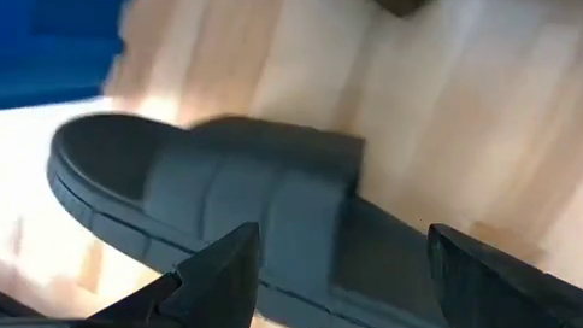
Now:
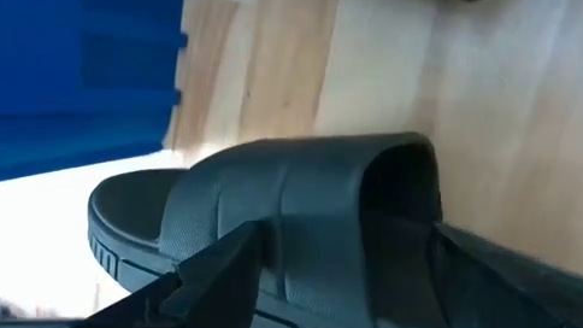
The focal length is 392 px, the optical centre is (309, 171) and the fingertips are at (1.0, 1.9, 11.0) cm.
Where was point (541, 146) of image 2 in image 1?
[436, 137]
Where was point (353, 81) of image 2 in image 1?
[294, 62]
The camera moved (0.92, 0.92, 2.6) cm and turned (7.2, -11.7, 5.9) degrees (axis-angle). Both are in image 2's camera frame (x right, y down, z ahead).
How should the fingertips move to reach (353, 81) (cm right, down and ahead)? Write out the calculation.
Match in image 1: (294, 62)
Lens distortion: small
With the camera's turn undone = (294, 62) rotated by (-7.2, 11.7, -5.9) degrees = (365, 111)
Parallax in y = 111 - 81 = 30 px
Pixels from centre = 111 - 171 = -60 px
Depth = (focal length × move down - pixels from centre × move ahead) / parallax = (392 × 0.92 - (-60) × 2.6) / 30 = (360.64 - (-156)) / 30 = 516.64 / 30 = 17.2 cm
Right of the camera = (x - centre x) × depth / focal length = (353 - 309) × 17.2 / 392 = 1.9 cm
Down from the camera = (y - centre y) × depth / focal length = (81 - 171) × 17.2 / 392 = -3.9 cm
Offset = (right, down, depth) - fingertips = (1.9, -3.9, 17.2) - (1.0, 1.9, 11.0) = (0.9, -5.8, 6.2) cm
Between the fingers? no
